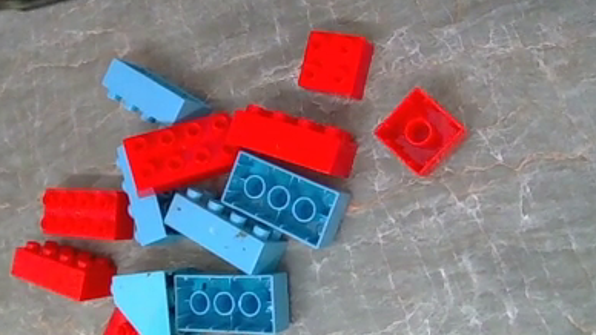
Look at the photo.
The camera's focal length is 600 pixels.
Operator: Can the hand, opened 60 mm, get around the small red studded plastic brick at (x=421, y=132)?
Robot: Yes
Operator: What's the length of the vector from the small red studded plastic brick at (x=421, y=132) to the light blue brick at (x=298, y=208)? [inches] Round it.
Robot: 3 in
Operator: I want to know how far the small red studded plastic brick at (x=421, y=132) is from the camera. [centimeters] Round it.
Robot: 30 cm
